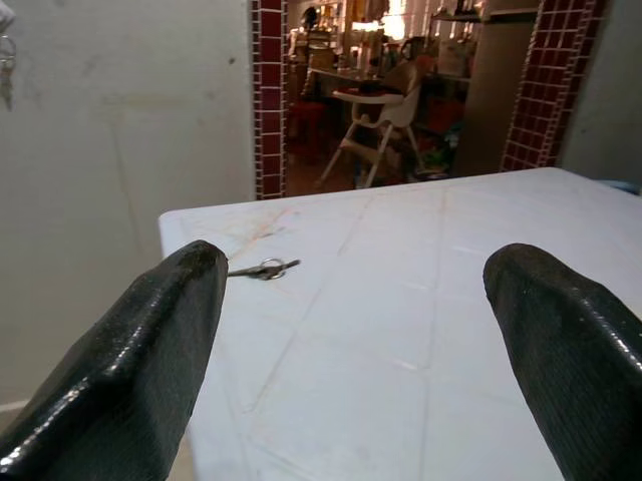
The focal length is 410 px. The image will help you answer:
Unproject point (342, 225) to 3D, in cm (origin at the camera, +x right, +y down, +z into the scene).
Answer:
(3.0, -1.4, 54.9)

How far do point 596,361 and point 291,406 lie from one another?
247 millimetres

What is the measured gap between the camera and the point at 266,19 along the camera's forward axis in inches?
33.69

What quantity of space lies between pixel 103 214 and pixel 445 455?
90.6 centimetres

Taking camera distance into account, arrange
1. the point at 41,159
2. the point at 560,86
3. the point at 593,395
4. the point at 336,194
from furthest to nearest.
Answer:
the point at 560,86 > the point at 41,159 > the point at 336,194 > the point at 593,395

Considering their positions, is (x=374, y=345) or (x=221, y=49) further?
(x=221, y=49)

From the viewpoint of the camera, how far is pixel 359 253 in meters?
0.485

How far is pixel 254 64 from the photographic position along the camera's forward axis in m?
0.885

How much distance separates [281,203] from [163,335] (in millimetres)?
552

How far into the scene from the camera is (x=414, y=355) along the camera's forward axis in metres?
0.334

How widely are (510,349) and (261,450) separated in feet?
0.681

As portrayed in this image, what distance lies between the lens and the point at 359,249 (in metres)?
0.492

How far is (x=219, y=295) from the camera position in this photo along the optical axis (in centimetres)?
9.9

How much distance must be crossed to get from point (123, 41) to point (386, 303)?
790 mm

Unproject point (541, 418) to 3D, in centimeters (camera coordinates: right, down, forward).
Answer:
(4.3, 3.5, 7.8)

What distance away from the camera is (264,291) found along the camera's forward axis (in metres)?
0.405

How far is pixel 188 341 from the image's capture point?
0.251ft

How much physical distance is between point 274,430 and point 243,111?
2.633 feet

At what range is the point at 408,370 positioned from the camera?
1.047 feet

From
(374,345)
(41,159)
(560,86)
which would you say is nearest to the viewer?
(374,345)

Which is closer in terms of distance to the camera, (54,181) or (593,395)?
(593,395)

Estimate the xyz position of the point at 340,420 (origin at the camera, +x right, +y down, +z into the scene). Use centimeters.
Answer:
(1.4, 12.4, 27.4)

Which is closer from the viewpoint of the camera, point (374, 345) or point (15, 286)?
point (374, 345)
